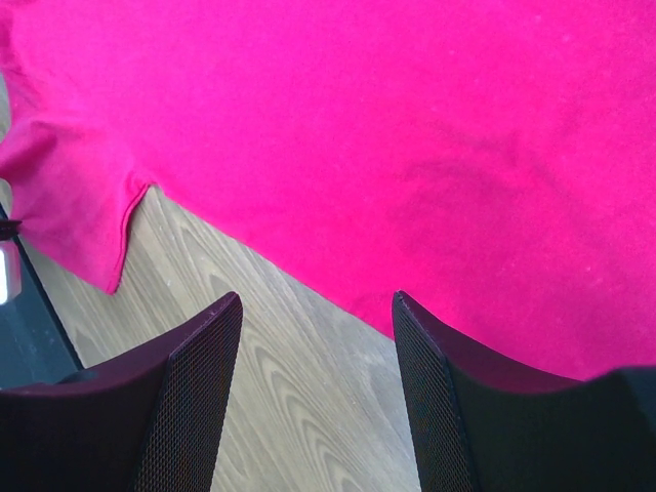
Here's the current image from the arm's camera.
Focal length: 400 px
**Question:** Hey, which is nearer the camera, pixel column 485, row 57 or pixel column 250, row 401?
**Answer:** pixel column 485, row 57

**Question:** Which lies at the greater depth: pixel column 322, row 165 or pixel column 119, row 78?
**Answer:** pixel column 119, row 78

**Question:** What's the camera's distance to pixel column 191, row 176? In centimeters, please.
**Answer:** 30.6 cm

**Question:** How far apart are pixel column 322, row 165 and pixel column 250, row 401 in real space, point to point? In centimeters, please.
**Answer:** 18.1 cm

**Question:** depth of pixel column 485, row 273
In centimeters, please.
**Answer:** 22.4 cm

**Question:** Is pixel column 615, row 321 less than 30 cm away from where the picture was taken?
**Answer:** yes

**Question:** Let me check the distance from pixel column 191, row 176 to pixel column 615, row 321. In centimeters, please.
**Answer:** 28.6 cm

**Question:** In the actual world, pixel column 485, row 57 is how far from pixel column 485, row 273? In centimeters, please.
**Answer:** 11.6 cm

